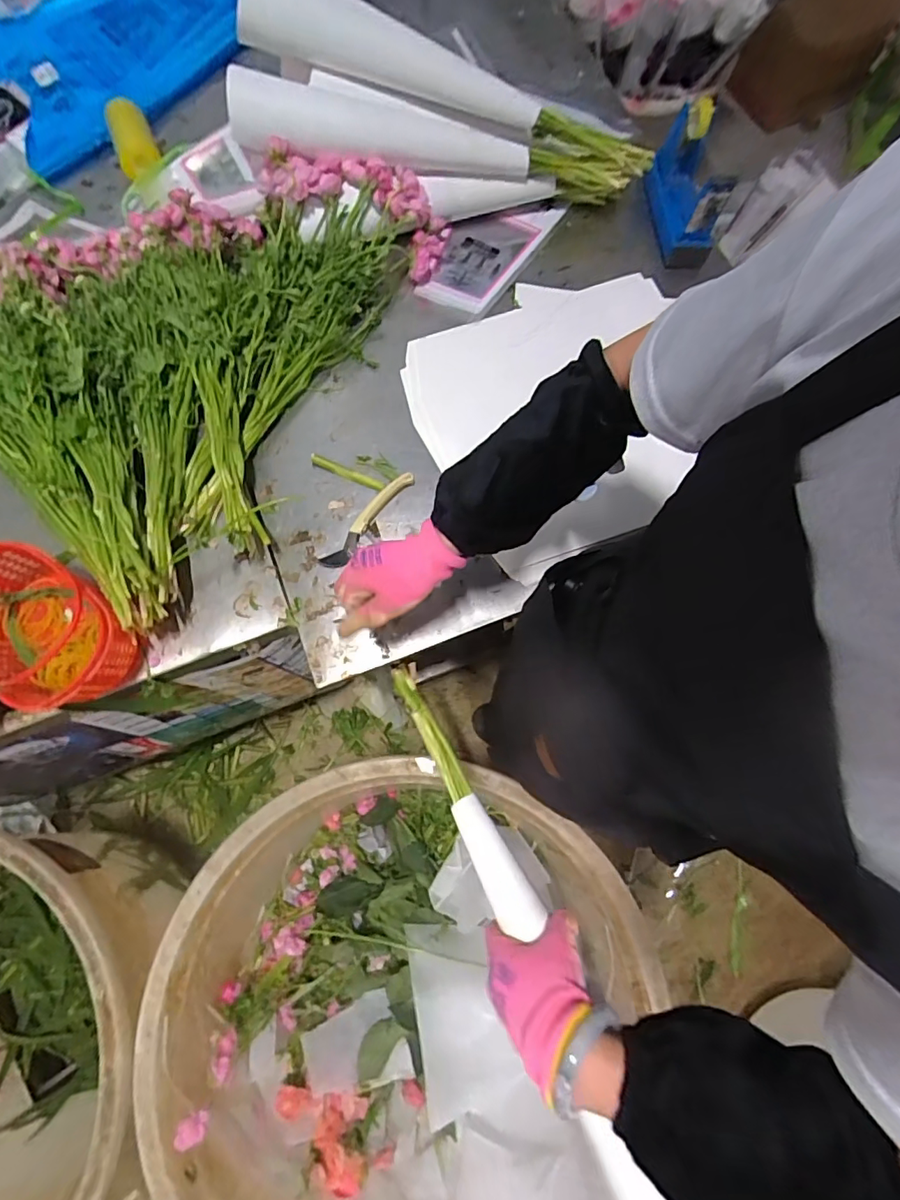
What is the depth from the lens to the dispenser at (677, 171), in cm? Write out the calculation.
Edges: (709, 98), (671, 268)
True size parallel to the image plane ≈ 26.2 cm
Size in pixels = √((709 - 671)² + (268 - 98)²) = 174 px
Focal length ≈ 520 px
Distance = focal length · true size / size in pixels = 520 · 26.2 / 174 = 78.3 cm
